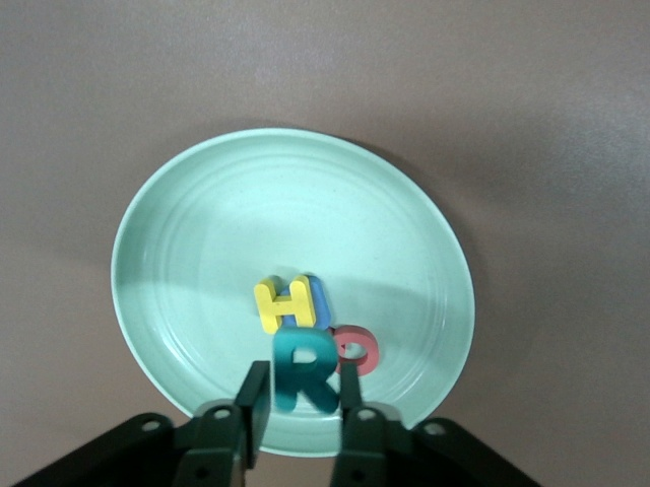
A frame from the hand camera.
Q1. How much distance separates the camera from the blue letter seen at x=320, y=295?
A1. 22.7 cm

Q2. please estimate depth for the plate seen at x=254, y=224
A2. 22.0 cm

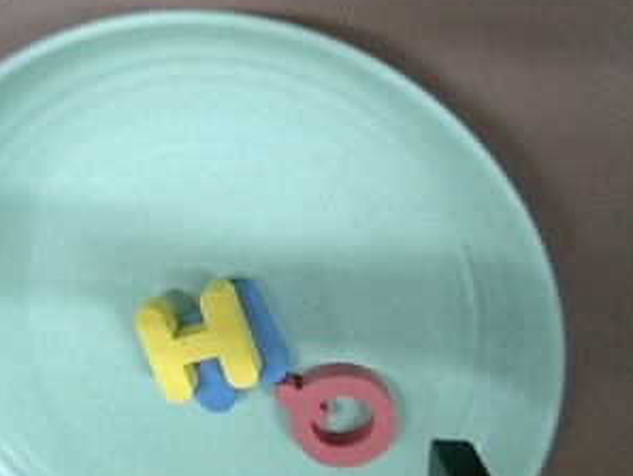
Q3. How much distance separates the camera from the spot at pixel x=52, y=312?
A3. 25.5 cm

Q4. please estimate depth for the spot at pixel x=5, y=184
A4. 23.6 cm

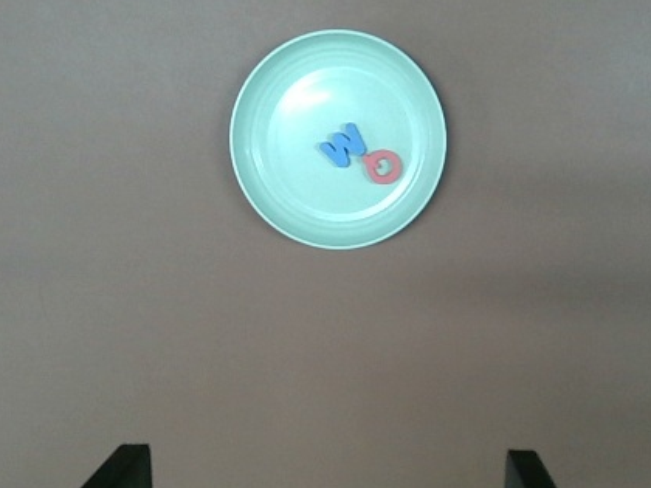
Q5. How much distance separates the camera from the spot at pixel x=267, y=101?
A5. 56.5 cm

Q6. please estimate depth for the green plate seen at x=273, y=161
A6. 58.0 cm

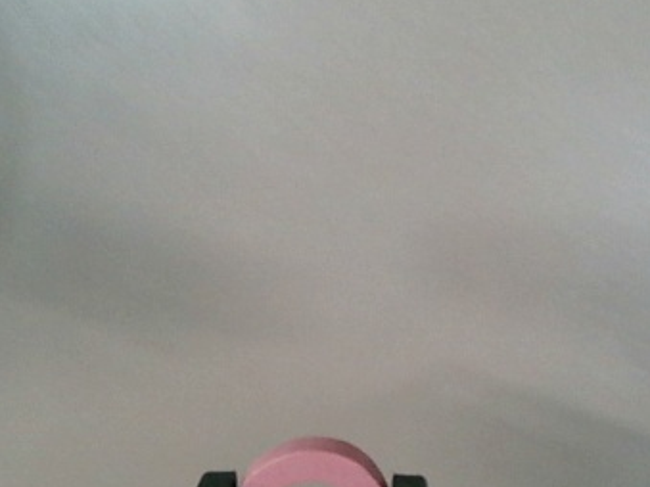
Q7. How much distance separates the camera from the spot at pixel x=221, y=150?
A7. 28.8 cm

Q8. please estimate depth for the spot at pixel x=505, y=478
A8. 29.7 cm

